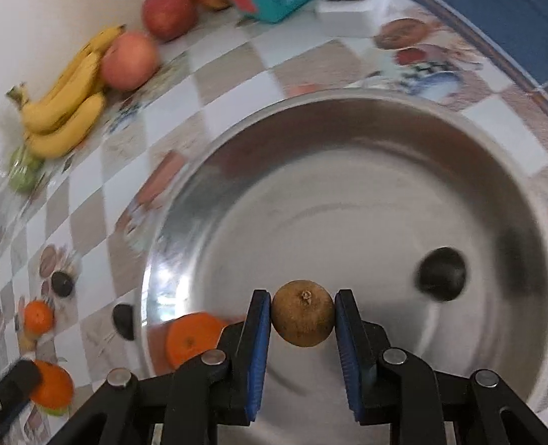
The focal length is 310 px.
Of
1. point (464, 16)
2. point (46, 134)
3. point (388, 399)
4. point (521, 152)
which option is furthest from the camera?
point (46, 134)

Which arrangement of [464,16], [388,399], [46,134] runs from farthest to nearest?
1. [46,134]
2. [464,16]
3. [388,399]

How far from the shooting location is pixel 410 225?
160mm

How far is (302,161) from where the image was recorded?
195mm

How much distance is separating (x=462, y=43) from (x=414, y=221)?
0.158m

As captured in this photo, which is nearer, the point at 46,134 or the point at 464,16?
the point at 464,16

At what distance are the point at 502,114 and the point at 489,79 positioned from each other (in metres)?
0.033

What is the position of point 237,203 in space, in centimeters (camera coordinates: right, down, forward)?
(-2.5, -1.2, 20.6)

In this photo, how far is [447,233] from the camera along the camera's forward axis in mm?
149

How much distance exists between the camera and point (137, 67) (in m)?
0.294

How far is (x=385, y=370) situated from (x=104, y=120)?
0.400 m

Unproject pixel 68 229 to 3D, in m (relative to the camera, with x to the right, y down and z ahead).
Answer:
(-0.238, 0.008, 0.298)

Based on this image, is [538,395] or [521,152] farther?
[521,152]

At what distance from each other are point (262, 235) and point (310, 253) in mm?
34

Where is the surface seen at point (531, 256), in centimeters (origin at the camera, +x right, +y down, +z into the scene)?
(12.0, 1.7, 10.7)

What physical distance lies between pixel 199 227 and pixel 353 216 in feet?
0.330

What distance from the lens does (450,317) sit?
0.137m

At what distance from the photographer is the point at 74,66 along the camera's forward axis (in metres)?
0.316

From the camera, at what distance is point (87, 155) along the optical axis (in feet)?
1.061

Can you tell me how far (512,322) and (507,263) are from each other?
31mm

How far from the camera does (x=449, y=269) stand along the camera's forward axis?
0.127 m

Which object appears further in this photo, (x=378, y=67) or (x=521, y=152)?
(x=378, y=67)

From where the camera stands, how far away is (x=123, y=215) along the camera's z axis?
0.259 meters
